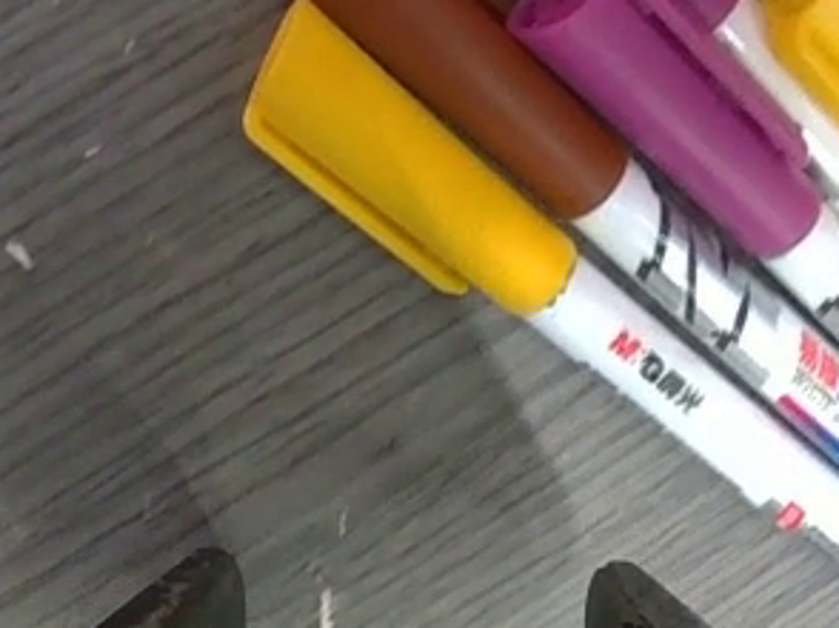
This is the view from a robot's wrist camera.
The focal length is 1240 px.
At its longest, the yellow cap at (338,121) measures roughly 4.0cm.
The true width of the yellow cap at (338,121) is 1.4cm.
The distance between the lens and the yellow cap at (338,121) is 12.5cm.
